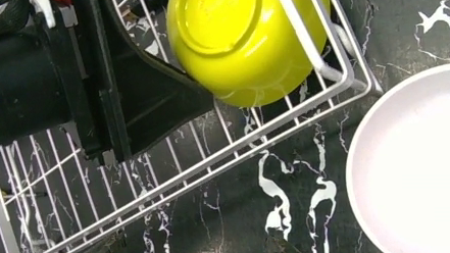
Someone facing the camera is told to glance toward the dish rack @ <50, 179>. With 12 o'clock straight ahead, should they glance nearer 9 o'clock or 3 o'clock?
3 o'clock
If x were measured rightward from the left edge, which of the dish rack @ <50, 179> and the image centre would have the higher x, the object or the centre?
the centre
